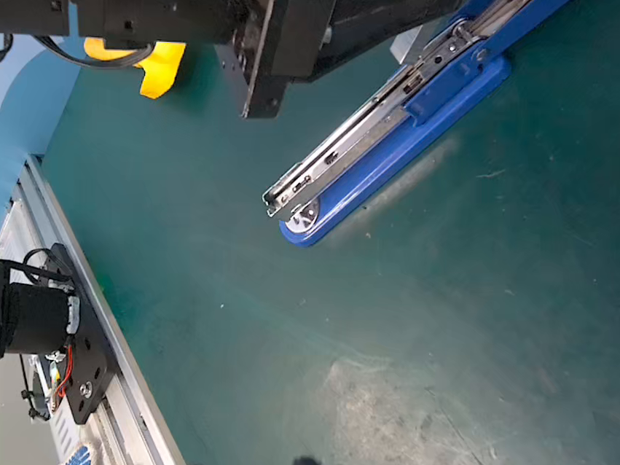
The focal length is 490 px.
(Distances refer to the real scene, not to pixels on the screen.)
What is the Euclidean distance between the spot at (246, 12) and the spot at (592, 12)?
167 mm.

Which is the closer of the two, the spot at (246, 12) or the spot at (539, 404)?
The spot at (246, 12).

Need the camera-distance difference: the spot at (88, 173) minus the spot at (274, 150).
190 mm.

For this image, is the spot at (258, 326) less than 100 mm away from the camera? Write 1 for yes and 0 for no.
0

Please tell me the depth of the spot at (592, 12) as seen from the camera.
235 mm.

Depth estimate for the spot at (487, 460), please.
228 mm.

